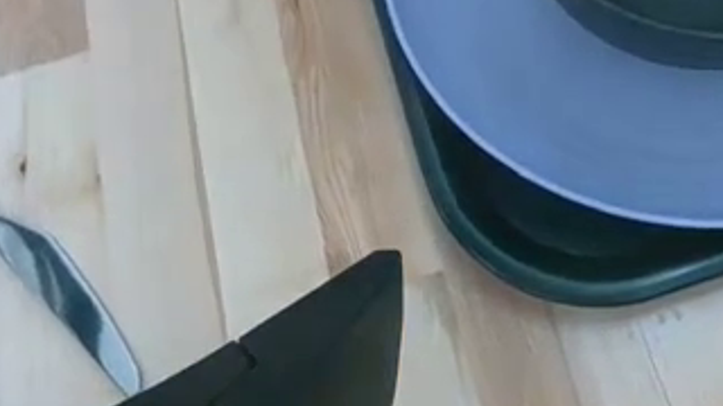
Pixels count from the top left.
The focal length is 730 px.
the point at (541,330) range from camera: 27.0 cm
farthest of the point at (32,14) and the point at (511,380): the point at (32,14)
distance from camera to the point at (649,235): 26.3 cm
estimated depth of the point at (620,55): 28.7 cm
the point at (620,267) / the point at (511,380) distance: 5.7 cm
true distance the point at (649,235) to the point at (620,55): 7.7 cm
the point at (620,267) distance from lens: 25.7 cm
